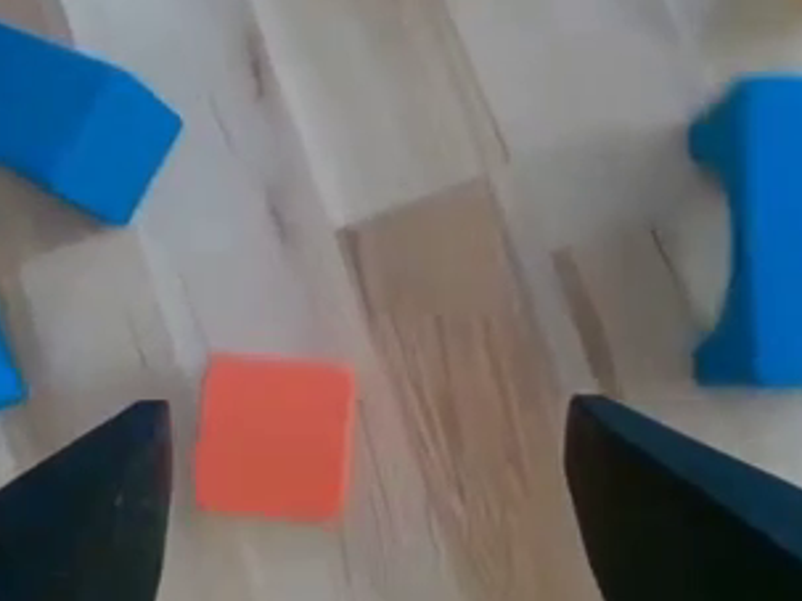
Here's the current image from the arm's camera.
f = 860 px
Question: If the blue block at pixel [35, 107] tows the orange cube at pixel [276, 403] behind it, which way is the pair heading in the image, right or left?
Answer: left

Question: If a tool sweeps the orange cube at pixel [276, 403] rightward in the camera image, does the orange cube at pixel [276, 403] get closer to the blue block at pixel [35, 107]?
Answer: no

